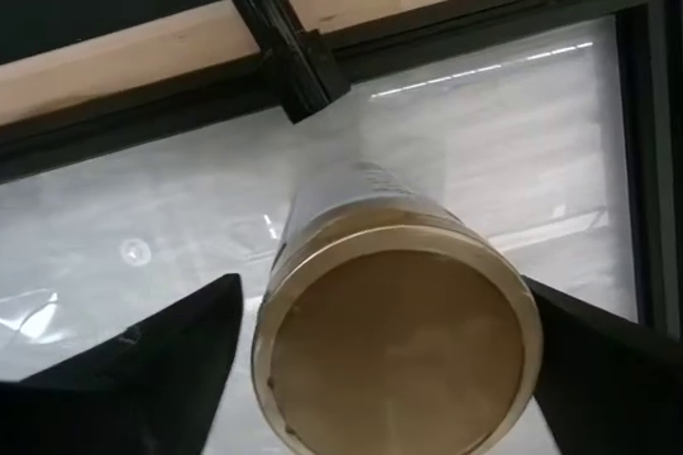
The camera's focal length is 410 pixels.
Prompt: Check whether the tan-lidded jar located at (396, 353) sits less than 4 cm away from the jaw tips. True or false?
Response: true

